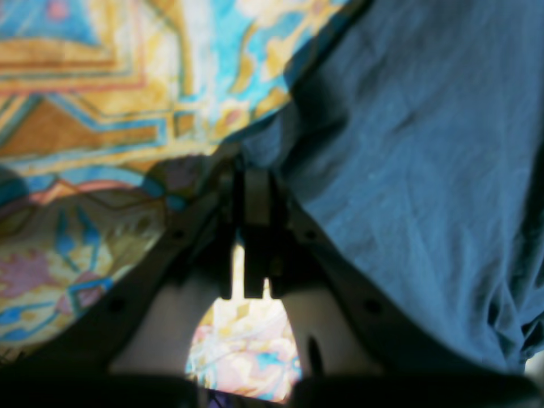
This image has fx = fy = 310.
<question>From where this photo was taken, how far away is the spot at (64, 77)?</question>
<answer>The camera sees the spot at (64, 77) at a depth of 7.6 centimeters.</answer>
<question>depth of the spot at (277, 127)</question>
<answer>Looking through the camera, the spot at (277, 127) is about 11.1 centimeters away.</answer>
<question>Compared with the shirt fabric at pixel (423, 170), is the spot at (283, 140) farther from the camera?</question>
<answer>no</answer>
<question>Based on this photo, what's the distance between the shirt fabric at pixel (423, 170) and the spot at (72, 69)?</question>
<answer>The spot at (72, 69) lies at a distance from the shirt fabric at pixel (423, 170) of about 16.1 centimeters.</answer>
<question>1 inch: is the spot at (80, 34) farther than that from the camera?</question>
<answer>yes</answer>
